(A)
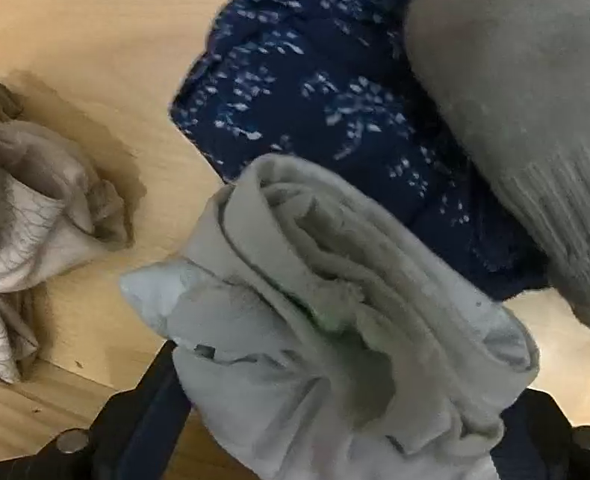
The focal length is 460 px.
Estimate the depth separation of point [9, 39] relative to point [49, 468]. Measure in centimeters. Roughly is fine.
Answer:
4
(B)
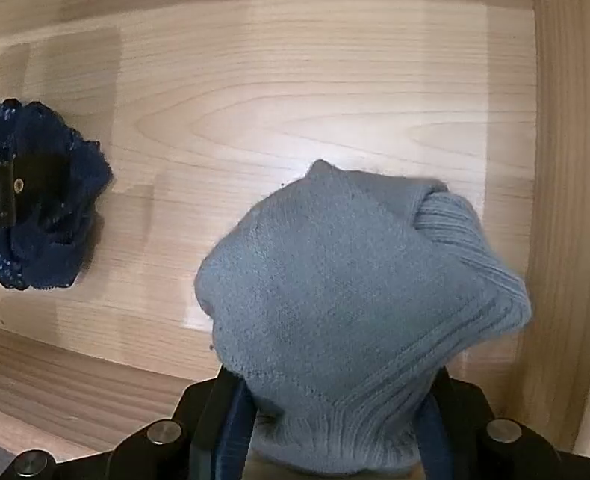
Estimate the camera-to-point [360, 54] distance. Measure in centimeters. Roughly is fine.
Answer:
16
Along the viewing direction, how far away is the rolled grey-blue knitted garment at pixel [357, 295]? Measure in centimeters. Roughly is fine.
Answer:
9
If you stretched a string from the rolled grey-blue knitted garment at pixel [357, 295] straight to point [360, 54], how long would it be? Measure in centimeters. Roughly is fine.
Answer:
11
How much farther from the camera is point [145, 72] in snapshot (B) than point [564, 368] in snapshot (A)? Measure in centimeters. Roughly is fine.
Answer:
6
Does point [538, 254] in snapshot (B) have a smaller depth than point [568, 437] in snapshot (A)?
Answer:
no
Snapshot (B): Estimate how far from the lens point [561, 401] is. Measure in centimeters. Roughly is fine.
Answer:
11
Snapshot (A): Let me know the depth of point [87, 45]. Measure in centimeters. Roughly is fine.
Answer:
11
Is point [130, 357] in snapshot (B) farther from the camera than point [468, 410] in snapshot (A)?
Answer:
yes
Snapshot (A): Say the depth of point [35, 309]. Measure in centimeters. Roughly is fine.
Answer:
13
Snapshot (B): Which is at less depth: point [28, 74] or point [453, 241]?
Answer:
point [453, 241]
